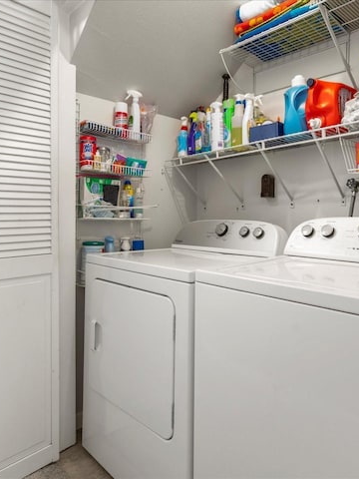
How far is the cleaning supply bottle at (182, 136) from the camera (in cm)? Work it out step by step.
Edge pixels: (183, 116), (182, 157)
True size ~ 27.4 cm
Apparent size = sqrt((183 - 182)**2 + (157 - 116)**2) = 41 px
Focal length ~ 360 px
Distance from the camera = focal length * true size / apparent size = 360 * 27.4 / 41 = 240.6 cm
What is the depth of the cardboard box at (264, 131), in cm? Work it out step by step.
Edge pixels: (249, 135), (283, 128)
True size ~ 18.9 cm
Apparent size = sqrt((283 - 249)**2 + (135 - 128)**2) = 35 px
Distance from the camera = focal length * true size / apparent size = 360 * 18.9 / 35 = 194.4 cm
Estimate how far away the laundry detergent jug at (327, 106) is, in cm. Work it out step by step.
Edge pixels: (307, 92), (355, 92)
True size ~ 23.5 cm
Apparent size = 355 - 307 = 48 px
Distance from the camera = focal length * true size / apparent size = 360 * 23.5 / 48 = 176.2 cm
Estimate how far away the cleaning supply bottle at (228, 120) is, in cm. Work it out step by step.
Edge pixels: (229, 98), (228, 147)
True size ~ 29.0 cm
Apparent size = sqrt((229 - 228)**2 + (147 - 98)**2) = 49 px
Distance from the camera = focal length * true size / apparent size = 360 * 29.0 / 49 = 213.1 cm
